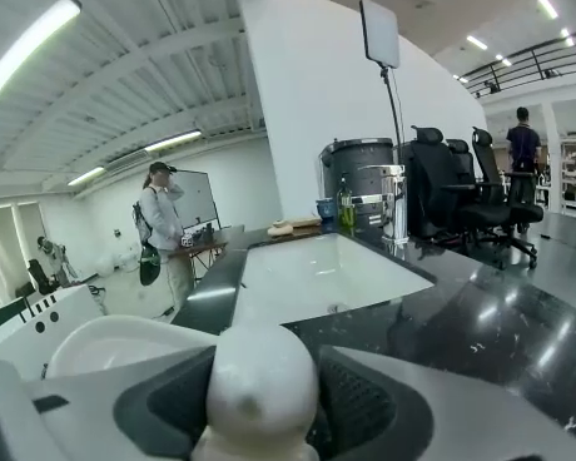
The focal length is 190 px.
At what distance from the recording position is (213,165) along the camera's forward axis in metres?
4.58

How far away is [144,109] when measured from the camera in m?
2.44

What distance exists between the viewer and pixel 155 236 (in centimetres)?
149.1

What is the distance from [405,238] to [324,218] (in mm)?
453

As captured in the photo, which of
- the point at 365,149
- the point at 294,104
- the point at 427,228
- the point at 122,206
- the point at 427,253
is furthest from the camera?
the point at 122,206

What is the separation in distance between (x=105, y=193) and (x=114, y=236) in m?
1.19

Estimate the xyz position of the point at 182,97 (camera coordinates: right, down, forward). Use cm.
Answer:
(-163.7, -223.3, 253.7)

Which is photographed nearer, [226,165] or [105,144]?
[105,144]

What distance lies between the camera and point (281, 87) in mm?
1193

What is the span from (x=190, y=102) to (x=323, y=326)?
388.8 cm

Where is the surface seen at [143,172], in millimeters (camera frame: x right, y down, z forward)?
(-3590, -1590, 3988)

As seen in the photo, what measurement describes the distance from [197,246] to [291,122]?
122.8 centimetres

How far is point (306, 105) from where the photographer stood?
1.47 m

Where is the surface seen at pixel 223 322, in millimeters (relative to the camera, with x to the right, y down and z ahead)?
(-84, 121, 222)

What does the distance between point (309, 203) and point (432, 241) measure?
1.40m

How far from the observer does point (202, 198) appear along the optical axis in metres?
3.32

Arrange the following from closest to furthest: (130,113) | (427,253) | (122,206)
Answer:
(427,253) < (130,113) < (122,206)

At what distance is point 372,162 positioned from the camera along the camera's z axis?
144.2cm

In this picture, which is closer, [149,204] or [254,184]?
[149,204]

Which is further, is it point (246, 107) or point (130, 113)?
point (246, 107)

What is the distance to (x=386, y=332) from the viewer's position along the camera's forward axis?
0.17 m

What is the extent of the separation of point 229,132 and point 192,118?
151.4 cm

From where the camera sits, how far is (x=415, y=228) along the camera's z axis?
1.84m
